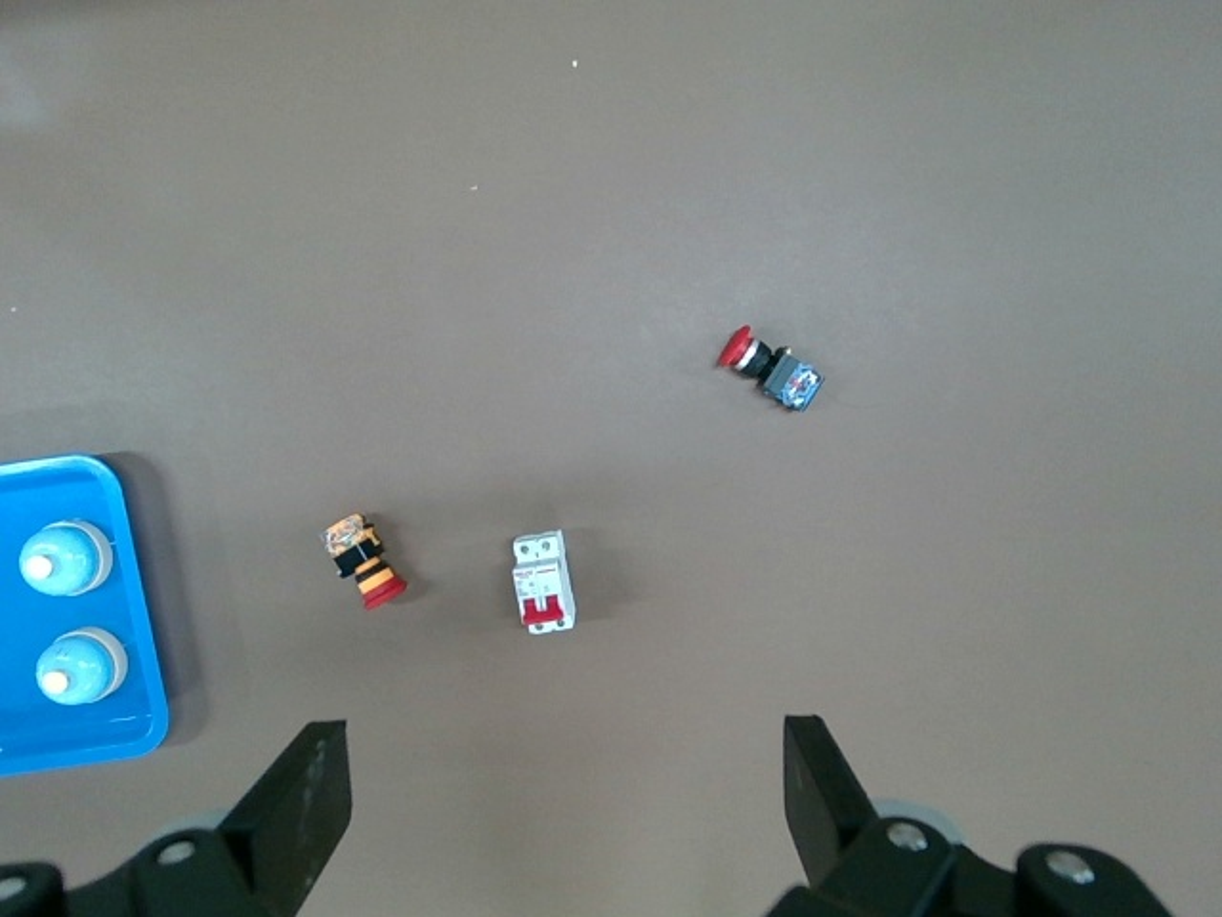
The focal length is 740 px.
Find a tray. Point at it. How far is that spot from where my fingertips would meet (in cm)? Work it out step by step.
Where the fingertips would meet: pixel (566, 730), depth: about 16.4 cm
Tray: pixel (44, 734), depth: about 64.8 cm
Forward = object depth - fingertip depth = 64.8 - 16.4 = 48.4 cm
Right of the fingertips: about -49.4 cm
Down from the fingertips: about 18.2 cm
Straight-line distance = sqrt(forward^2 + right^2 + down^2) = sqrt(48.4^2 + (-49.4)^2 + 18.2^2) = 71.5 cm
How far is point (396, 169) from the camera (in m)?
0.604
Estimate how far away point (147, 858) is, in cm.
10.2
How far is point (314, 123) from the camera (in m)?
0.602
